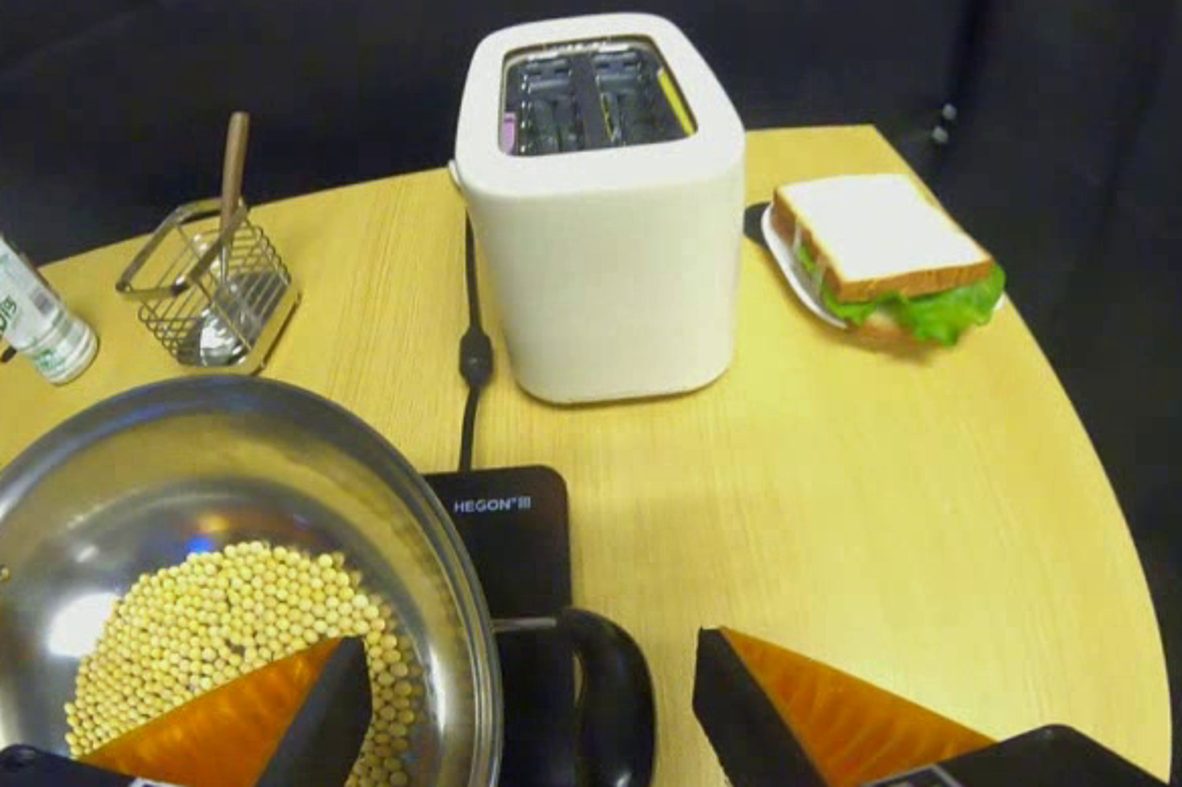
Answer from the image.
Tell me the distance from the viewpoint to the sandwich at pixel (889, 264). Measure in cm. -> 30.2 cm.
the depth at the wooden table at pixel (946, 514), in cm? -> About 26.3 cm.
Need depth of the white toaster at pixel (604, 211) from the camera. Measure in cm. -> The camera is 23.7 cm from the white toaster at pixel (604, 211).
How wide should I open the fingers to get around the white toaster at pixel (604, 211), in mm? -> Approximately 111 mm.
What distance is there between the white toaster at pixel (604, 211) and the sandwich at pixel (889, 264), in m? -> 0.176 m or so.
